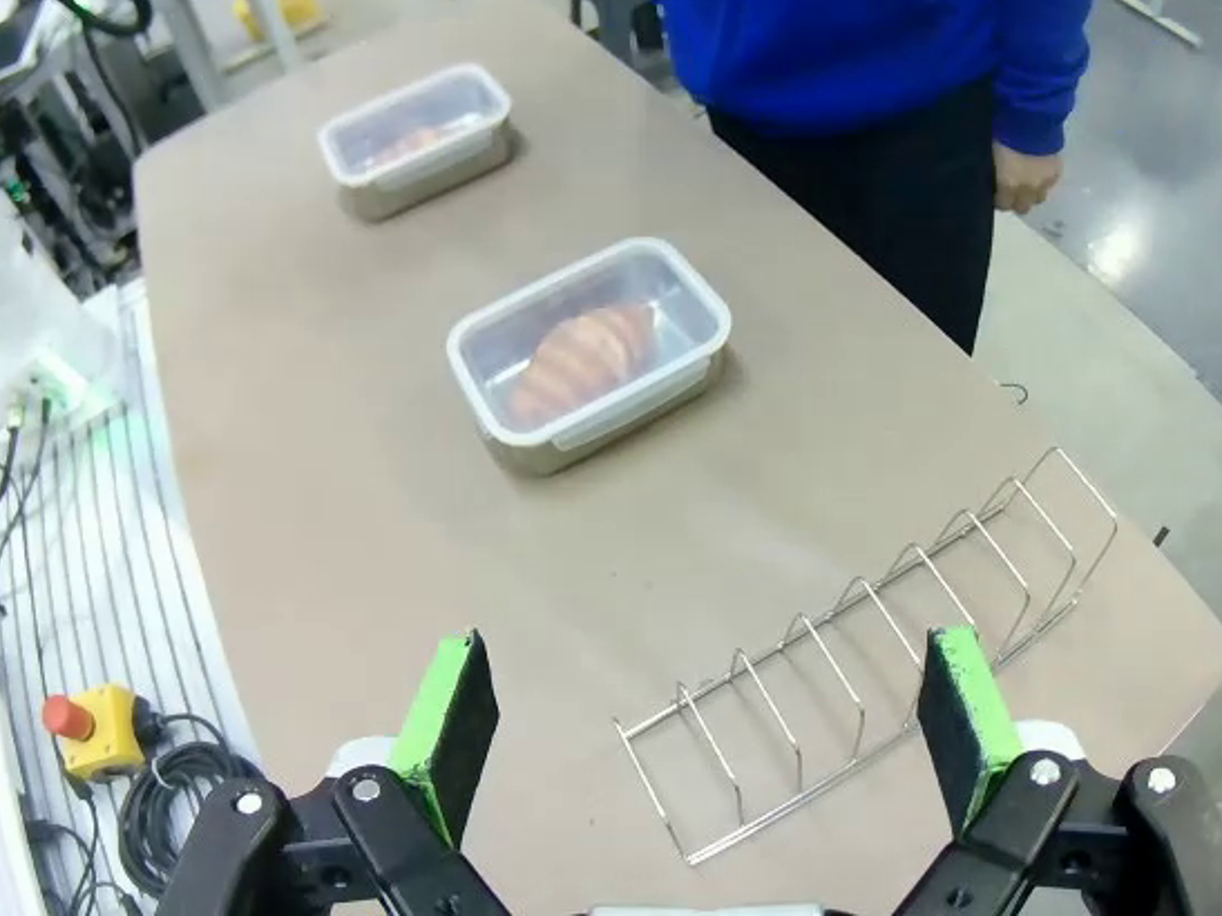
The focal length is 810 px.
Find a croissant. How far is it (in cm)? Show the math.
Location: (590, 356)
Edges: (512, 393), (650, 324)
Span in the image = √((650 - 512)² + (393 - 324)²) = 154 px
Real span ≈ 12.3 cm
Depth = focal length × real span / span in the image = 810 × 12.3 / 154 = 64.7 cm
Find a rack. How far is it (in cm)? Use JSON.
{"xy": [1017, 508], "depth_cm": 52.3}
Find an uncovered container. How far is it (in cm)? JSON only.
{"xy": [635, 273], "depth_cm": 63.7}
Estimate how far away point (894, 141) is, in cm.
71.0
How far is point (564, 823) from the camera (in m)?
0.43
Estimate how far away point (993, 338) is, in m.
1.71
